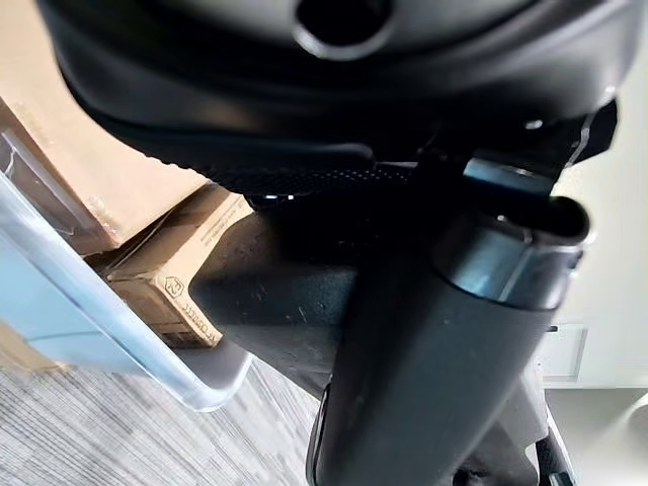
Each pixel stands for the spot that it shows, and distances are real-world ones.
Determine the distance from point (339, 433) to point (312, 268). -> 4.7cm
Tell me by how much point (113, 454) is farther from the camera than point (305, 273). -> 61.6cm
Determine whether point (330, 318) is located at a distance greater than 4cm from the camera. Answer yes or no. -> Yes
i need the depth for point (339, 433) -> 8.6cm
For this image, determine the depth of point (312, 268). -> 7.9cm
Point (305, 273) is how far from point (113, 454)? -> 90.2cm
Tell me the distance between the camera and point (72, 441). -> 63.2cm
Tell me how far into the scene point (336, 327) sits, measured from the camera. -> 8.5cm
